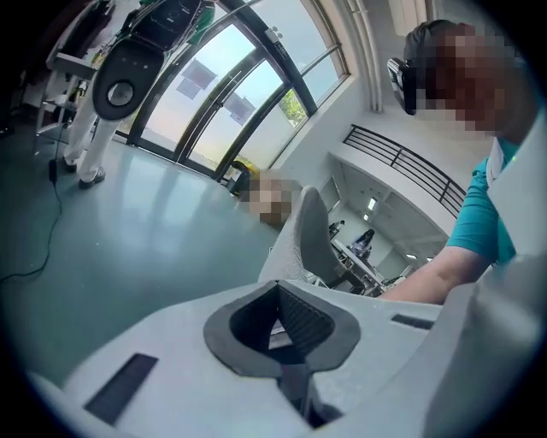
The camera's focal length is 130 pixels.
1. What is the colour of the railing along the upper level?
The railing is black.
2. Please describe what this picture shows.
The picture shows a tilted fisheye view of a bright indoor space with large windows, a railed upper level, a robot-like machine on the left, a chair, and a person in a teal top wearing a head-mounted device on the right.
3. For pixel column 337, row 160 and pixel column 361, row 151, which is farther from the camera? Format: JSON
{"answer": "pixel column 337, row 160"}
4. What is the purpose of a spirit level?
A spirit level is used to check whether a surface is perfectly horizontal or vertical.
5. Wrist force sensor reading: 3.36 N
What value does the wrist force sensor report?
The wrist force sensor reports 3.36 N.
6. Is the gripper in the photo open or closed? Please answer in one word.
Open
